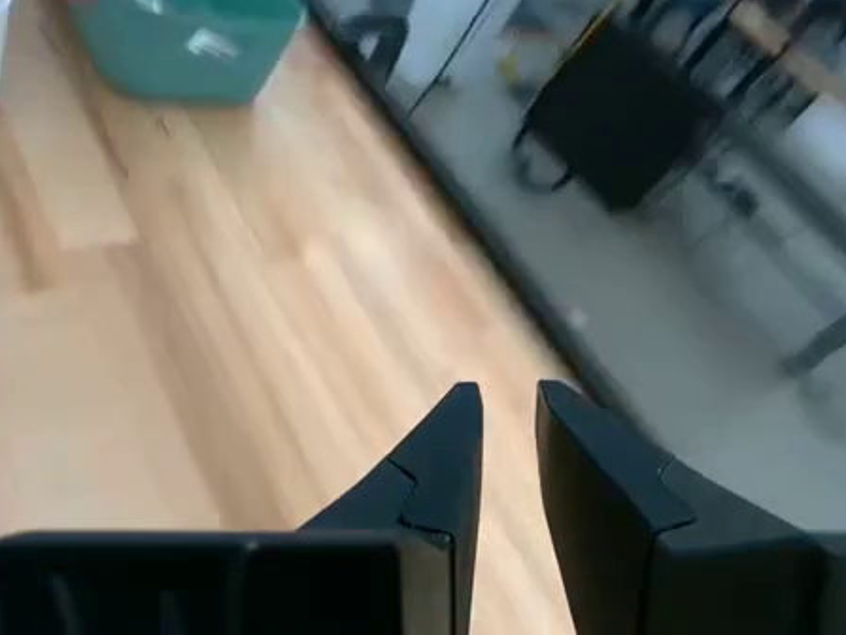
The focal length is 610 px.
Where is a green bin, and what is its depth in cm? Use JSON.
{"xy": [193, 51], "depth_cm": 41.0}
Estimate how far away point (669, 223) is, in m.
2.859
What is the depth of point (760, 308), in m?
2.790
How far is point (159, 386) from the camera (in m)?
0.313
